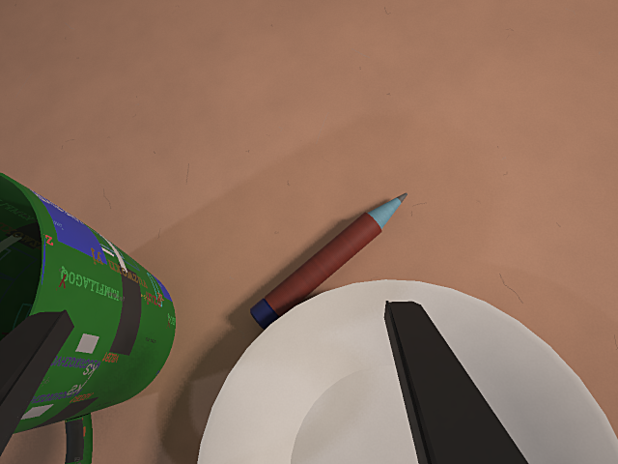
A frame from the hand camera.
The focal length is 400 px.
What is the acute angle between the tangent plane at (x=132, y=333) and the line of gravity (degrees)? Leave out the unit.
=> 6
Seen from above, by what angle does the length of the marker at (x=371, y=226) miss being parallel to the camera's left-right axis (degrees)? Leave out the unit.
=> 39
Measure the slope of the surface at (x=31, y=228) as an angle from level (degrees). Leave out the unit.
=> 85
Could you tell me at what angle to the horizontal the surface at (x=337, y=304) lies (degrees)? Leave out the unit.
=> 30
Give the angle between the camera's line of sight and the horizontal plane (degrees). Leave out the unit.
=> 67
